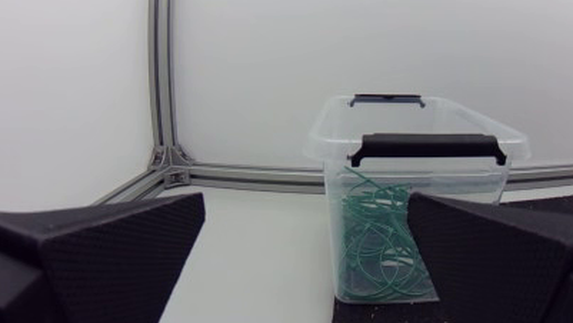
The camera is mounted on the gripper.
- how far away is the spot at pixel x=275, y=57 from the camera in this shot
A) 0.98 metres
B) 0.60 metres
C) 1.60 metres
- B
- Which of the spot at pixel x=426, y=140 and the spot at pixel x=60, y=290 is at the greater distance from the camera?
A) the spot at pixel x=426, y=140
B) the spot at pixel x=60, y=290
- A
- Estimate the camera's range to the spot at pixel x=570, y=172.
A) 1.07 metres
B) 2.24 metres
C) 0.24 metres
D) 0.51 metres
- D
- The spot at pixel x=542, y=173 to the spot at pixel x=570, y=172, how far?
A) 0.09 metres
B) 0.18 metres
C) 0.13 metres
- A
- I need to know if the spot at pixel x=542, y=173 is closer than 1 metre to the camera.
A) Yes
B) No
- A
- Tell me the distance from the viewpoint to the spot at pixel x=335, y=56.
A) 0.58 metres
B) 1.13 metres
- A
